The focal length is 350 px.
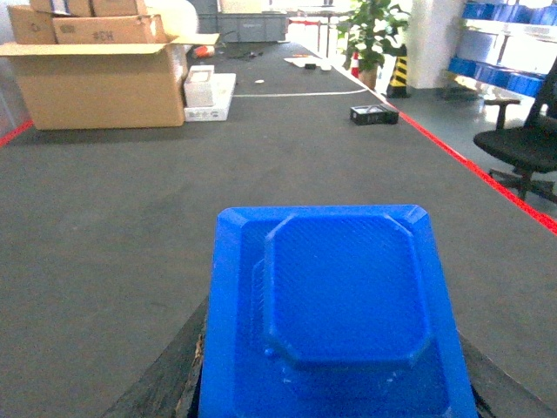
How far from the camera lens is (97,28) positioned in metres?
1.006

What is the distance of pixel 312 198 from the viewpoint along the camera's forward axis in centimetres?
77.6

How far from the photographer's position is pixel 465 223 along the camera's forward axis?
0.697 meters

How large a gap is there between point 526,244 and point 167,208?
69.4cm

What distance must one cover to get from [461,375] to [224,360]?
0.141 feet

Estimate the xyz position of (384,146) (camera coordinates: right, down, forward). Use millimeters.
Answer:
(281, -208, 1021)

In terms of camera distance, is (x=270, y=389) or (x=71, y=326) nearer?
(x=270, y=389)

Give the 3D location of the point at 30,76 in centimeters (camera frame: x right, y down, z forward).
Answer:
(-74.7, -41.4, 101.5)

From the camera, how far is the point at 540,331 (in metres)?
0.469

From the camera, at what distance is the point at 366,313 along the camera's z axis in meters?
0.064

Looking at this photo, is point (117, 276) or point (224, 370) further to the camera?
point (117, 276)

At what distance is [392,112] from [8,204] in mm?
1073

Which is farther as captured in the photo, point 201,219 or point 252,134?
point 252,134

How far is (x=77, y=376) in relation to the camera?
1.350 feet

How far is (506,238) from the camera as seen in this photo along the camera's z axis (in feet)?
2.136

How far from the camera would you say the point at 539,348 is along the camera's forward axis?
44.6cm

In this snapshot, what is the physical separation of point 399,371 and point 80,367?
476 mm
